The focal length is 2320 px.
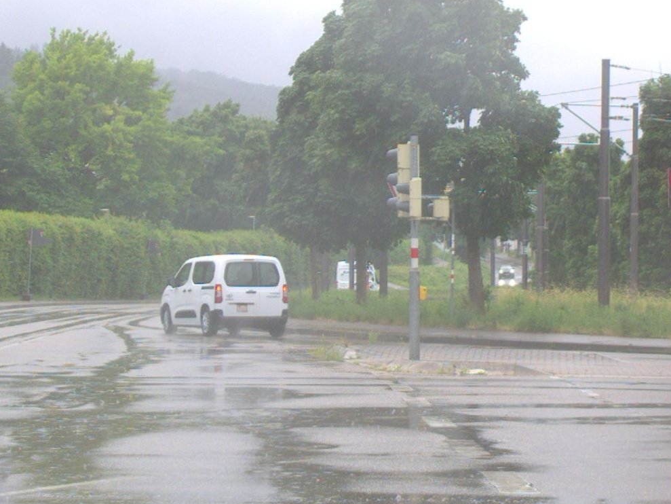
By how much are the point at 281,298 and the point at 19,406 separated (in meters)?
27.0

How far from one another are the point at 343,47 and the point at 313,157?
319cm

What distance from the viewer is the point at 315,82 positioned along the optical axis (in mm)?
64380

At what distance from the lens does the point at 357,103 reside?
52.9m

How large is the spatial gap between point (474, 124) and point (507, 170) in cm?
148

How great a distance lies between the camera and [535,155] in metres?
52.9

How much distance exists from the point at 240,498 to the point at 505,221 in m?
39.5

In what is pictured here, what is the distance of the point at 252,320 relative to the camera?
50.0 meters

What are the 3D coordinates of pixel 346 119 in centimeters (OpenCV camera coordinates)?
(25, -302, 5347)

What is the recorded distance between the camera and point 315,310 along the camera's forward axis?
6233 centimetres

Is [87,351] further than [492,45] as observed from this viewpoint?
No

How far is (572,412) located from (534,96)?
109ft

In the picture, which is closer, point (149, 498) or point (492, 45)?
point (149, 498)

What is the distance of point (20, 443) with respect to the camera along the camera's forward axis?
18874 millimetres

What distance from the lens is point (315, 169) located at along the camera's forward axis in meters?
64.2

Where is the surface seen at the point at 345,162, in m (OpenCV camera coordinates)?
(0.23, -2.03, 53.48)

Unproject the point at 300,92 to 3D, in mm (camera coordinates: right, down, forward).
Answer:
(-985, -4421, 64994)

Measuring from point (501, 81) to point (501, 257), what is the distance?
15.3 ft

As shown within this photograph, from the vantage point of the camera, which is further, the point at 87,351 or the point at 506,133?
the point at 506,133

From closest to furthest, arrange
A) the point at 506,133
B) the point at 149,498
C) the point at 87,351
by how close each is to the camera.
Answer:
the point at 149,498 → the point at 87,351 → the point at 506,133

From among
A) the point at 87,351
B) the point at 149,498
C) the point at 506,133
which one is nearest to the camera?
the point at 149,498

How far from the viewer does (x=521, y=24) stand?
176 ft

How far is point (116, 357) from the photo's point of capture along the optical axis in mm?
35455
